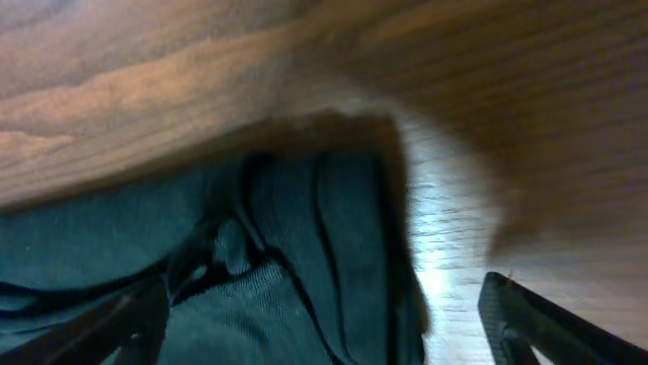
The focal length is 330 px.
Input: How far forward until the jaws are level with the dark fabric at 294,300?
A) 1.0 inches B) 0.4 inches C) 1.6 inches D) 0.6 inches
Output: A)
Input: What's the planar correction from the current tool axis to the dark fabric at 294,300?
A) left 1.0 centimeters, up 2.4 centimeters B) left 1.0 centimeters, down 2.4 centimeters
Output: B)
